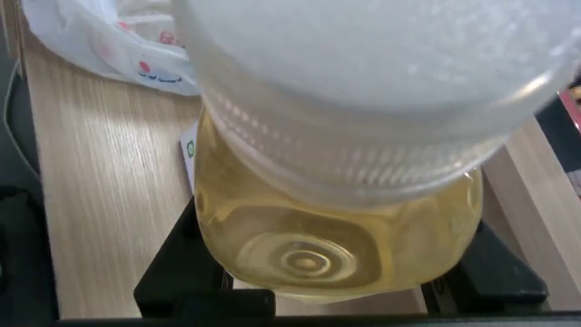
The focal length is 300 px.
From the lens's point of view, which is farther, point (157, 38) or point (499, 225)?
point (157, 38)

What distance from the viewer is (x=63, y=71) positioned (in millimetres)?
311

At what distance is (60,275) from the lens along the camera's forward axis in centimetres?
25.3

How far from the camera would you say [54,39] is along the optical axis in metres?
0.28

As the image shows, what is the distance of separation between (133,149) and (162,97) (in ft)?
0.27

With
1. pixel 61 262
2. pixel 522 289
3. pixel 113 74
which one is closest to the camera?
pixel 522 289

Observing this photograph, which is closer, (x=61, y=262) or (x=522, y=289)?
(x=522, y=289)

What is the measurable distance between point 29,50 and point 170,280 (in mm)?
358

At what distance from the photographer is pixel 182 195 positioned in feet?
1.12

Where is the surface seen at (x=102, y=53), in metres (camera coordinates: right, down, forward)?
(-0.192, -0.110, 0.300)

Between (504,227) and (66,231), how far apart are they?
1.308 feet

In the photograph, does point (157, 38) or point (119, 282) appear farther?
point (157, 38)

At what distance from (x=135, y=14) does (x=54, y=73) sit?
128 millimetres

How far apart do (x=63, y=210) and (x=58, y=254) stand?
1.56 inches

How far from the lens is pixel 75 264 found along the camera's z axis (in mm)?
262

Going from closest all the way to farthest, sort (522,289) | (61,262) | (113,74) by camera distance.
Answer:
(522,289), (61,262), (113,74)

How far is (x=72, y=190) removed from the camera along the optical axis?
0.28 meters

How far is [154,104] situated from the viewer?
0.36 metres

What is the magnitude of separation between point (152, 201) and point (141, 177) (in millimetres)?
28

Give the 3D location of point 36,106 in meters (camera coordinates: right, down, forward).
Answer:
(-0.247, -0.053, 0.286)

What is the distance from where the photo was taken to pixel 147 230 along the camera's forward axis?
0.31 m

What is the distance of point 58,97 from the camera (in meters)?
0.30

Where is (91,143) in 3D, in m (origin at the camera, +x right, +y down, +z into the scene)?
(-0.206, -0.019, 0.304)
